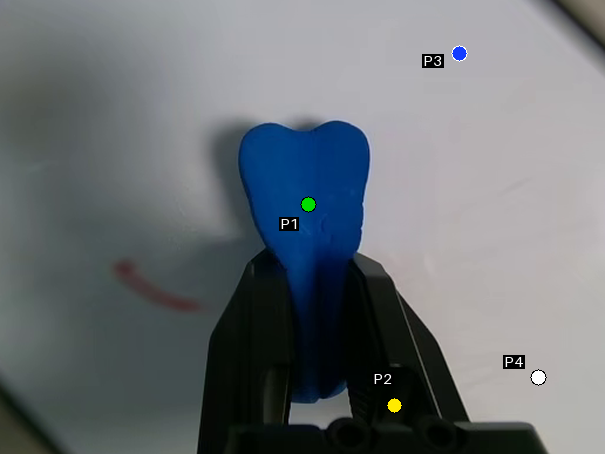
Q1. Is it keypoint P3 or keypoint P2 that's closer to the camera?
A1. keypoint P2

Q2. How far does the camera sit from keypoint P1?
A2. 11.9 centimeters

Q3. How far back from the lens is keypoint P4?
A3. 14.8 centimeters

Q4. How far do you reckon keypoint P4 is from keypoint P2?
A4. 8.7 centimeters

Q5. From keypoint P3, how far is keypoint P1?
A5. 6.9 centimeters

